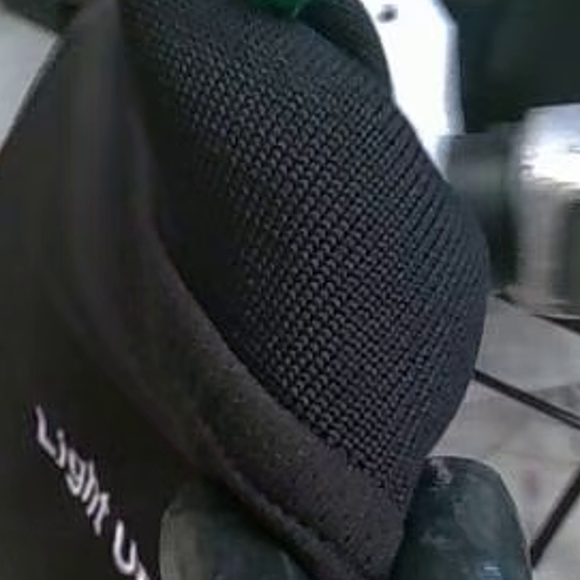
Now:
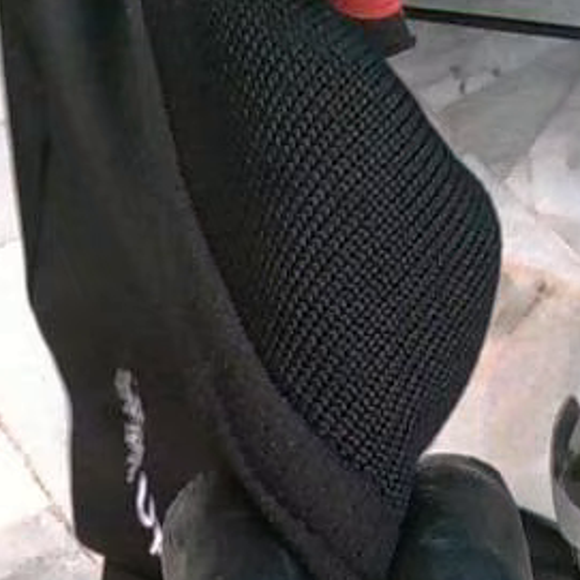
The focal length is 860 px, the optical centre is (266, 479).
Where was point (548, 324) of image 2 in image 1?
out of view
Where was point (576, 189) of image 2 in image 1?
hidden
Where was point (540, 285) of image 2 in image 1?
out of view
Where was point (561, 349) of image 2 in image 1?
out of view
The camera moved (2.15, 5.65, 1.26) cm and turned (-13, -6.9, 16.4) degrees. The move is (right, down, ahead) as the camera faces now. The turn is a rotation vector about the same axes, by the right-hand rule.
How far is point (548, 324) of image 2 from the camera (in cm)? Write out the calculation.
Match in image 1: out of view, so can't triangulate
Depth ≈ 93.6 cm
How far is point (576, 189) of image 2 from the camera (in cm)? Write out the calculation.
Match in image 1: hidden, so can't triangulate
Depth ≈ 96.9 cm
